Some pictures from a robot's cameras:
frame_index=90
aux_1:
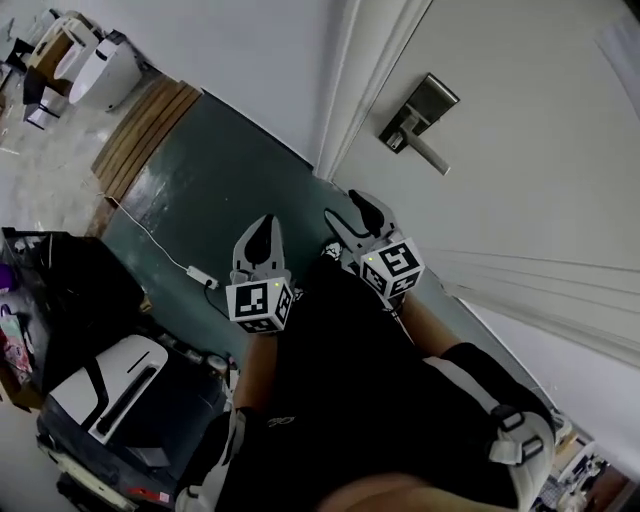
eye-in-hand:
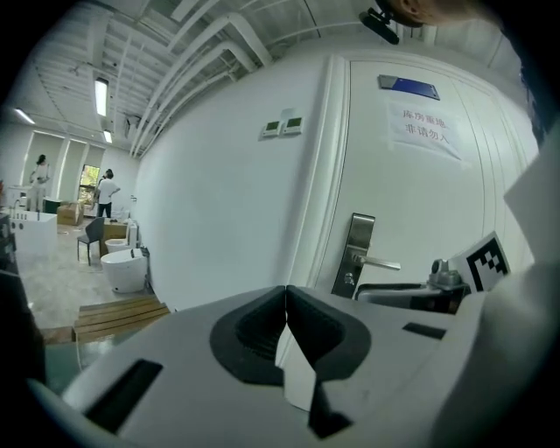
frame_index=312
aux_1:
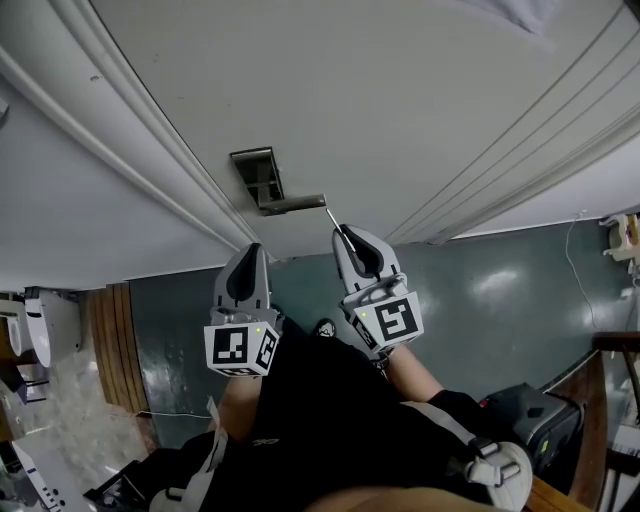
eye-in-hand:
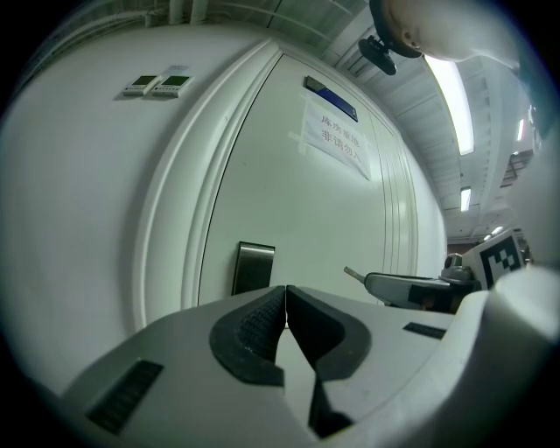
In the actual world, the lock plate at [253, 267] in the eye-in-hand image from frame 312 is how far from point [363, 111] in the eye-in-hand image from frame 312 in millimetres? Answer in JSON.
{"answer_mm": 920}
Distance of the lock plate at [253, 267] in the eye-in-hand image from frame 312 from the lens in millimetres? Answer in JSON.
{"answer_mm": 226}
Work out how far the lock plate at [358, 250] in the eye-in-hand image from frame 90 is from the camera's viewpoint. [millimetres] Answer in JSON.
{"answer_mm": 365}
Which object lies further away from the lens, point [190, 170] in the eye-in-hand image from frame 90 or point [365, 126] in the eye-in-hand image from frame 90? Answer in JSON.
{"answer": "point [190, 170] in the eye-in-hand image from frame 90"}
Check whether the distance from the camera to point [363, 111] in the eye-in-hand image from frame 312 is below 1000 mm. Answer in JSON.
{"answer": true}
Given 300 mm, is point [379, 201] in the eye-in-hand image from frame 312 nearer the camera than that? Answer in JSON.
{"answer": false}
